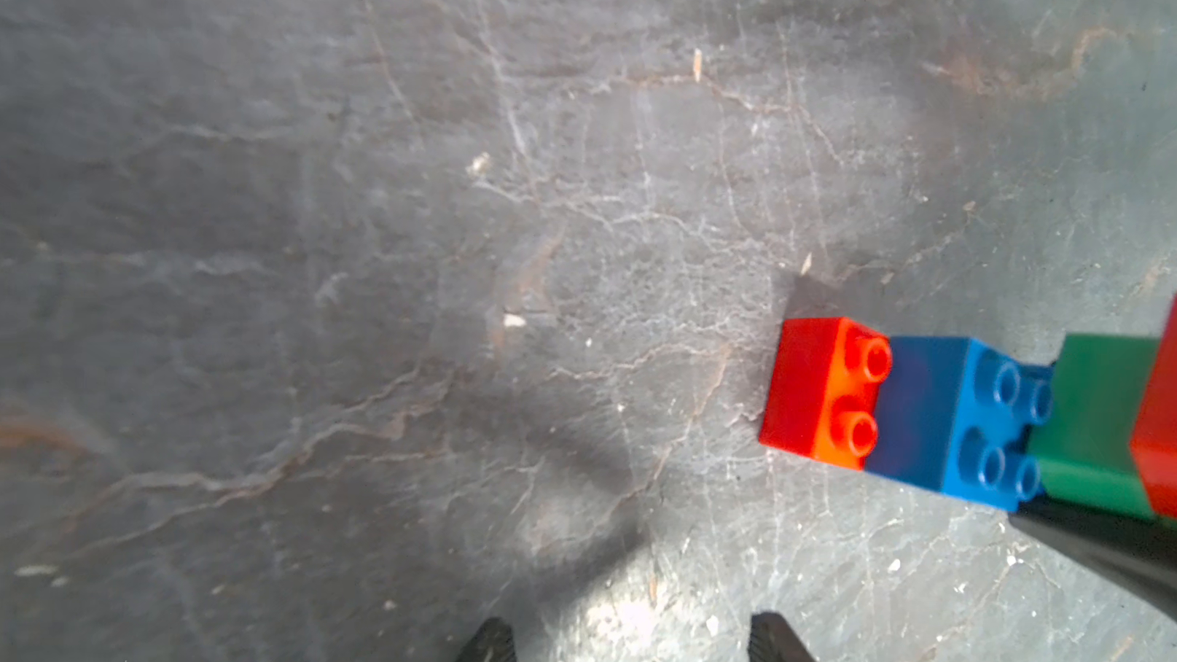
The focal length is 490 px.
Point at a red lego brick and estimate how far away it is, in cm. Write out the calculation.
Position in the image: (834, 356)
Endpoints: (814, 457), (843, 318)
Apparent span = √((843 − 814)² + (457 − 318)²) = 142 px
True span ≈ 3.0 cm
Depth = focal length × true span ÷ apparent span = 490 × 3.0 ÷ 142 = 10.4 cm
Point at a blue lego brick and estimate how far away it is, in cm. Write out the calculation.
Position in the image: (960, 405)
Endpoints: (947, 494), (979, 342)
Apparent span = √((979 − 947)² + (494 − 342)²) = 155 px
True span ≈ 3.1 cm
Depth = focal length × true span ÷ apparent span = 490 × 3.1 ÷ 155 = 9.8 cm
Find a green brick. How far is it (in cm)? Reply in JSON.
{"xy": [1077, 448], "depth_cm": 10.4}
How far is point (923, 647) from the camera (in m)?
0.165
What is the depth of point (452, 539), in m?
0.094
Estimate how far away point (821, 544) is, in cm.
14.0
